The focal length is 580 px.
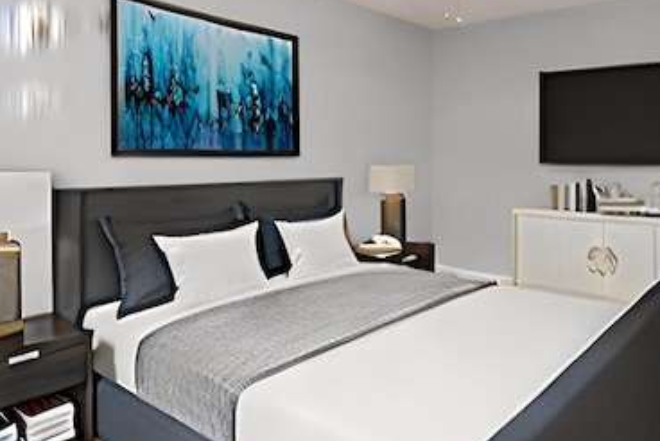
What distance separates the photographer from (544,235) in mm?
4632

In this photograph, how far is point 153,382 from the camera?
2.46 m

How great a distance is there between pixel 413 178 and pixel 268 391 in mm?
3070

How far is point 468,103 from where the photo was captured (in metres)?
5.39

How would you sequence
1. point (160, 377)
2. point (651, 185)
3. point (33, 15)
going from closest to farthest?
point (160, 377)
point (33, 15)
point (651, 185)

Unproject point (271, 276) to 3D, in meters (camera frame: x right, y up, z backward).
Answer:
(-0.34, -0.34, -3.70)

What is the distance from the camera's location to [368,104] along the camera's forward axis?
487 cm

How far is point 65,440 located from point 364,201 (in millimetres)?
2813

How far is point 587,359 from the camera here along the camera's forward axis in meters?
1.78

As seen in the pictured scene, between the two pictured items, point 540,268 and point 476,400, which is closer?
point 476,400

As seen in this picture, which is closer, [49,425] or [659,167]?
[49,425]

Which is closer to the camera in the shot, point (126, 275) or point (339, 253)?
point (126, 275)

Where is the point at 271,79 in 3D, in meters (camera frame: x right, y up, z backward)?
(-0.40, 0.99, -4.03)

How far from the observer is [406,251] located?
14.7 ft

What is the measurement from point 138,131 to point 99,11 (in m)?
0.67

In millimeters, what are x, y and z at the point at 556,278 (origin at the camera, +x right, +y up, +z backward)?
(1854, -473, -4597)

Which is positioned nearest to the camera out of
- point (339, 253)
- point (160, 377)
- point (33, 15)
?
point (160, 377)

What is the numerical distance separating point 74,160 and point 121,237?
464 mm

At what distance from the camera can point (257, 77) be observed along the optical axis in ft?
12.9

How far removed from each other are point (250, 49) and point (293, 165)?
89 centimetres

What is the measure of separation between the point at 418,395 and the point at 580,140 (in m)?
3.66

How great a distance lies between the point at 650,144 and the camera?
4.32 metres

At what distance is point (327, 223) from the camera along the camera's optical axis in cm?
379
